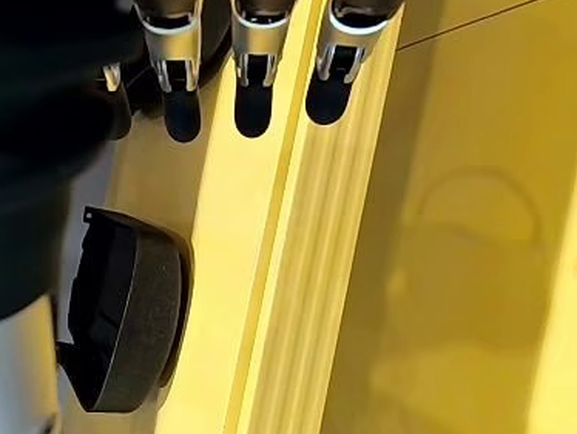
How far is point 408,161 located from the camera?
1.898 feet

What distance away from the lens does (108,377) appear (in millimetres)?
261

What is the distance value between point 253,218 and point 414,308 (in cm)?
37.7

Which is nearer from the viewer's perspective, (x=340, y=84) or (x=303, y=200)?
(x=340, y=84)

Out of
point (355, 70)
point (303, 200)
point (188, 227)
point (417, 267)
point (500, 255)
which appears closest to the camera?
point (355, 70)

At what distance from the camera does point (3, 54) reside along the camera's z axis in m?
0.048

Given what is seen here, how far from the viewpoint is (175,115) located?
0.154m

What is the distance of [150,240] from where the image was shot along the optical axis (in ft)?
0.906

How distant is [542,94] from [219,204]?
1.126 ft

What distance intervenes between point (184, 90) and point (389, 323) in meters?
0.486

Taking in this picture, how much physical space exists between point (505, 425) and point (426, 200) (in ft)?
0.742

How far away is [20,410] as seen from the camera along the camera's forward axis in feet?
0.226

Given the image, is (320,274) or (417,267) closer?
(320,274)

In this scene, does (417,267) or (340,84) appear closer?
(340,84)

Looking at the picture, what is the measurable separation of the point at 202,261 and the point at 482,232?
12.77 inches

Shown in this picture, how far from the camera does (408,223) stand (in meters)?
0.570

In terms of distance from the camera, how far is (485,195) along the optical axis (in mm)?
494

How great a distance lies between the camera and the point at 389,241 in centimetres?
59.1

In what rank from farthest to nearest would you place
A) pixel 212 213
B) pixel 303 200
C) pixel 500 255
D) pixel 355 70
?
pixel 500 255, pixel 212 213, pixel 303 200, pixel 355 70

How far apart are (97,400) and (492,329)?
0.356m

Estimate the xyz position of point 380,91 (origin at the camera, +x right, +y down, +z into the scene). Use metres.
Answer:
(0.039, -0.055, 0.218)

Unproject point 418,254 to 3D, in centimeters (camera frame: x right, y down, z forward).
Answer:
(14.0, 4.0, 55.2)

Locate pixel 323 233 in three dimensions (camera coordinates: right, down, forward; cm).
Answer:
(1.4, 0.7, 21.0)
